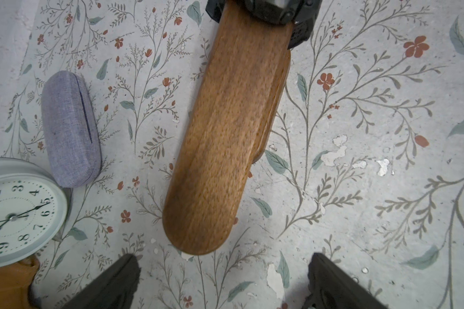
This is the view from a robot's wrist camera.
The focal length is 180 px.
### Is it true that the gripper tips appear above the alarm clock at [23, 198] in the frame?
No

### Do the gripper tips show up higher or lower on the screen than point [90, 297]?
Higher

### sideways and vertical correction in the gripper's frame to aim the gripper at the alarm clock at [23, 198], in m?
Left by 0.232 meters and down by 0.041 meters

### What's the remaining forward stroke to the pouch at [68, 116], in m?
~0.163 meters

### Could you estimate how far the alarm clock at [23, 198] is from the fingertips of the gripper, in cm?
~25.8 centimeters

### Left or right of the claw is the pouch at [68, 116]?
Left

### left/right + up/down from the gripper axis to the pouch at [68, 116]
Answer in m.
Left by 0.198 meters and up by 0.032 meters

